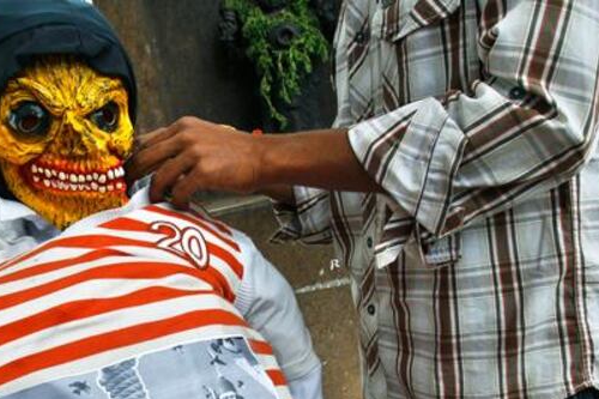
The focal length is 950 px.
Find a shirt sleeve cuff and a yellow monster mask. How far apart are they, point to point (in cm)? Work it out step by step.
Shirt sleeve cuff: at (412, 158), depth: about 105.1 cm
Yellow monster mask: at (64, 139), depth: about 120.2 cm
Offset across the image: about 40.6 cm
Depth offset = 120.2 - 105.1 = 15.1 cm
Distance = sqrt(offset across the image^2 + depth offset^2) = sqrt(40.6^2 + 15.1^2) = 43.3 cm
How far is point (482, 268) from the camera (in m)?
1.109
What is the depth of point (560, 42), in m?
0.986
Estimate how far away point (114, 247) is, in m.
1.121
